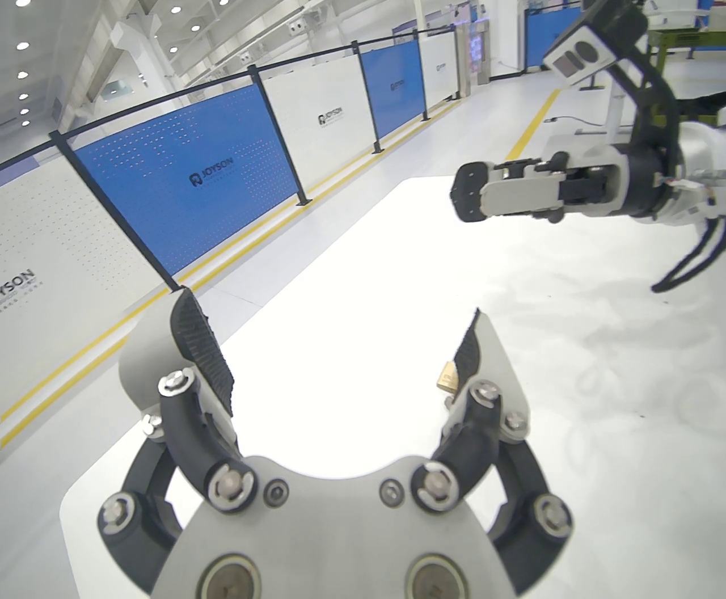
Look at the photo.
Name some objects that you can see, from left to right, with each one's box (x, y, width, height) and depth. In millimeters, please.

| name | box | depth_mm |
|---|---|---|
| blue partition panel | [77, 85, 220, 188] | 1887 |
| white partition panel | [264, 56, 111, 132] | 2609 |
| blue partition panel | [361, 41, 64, 96] | 3177 |
| white partition panel | [420, 32, 38, 77] | 3660 |

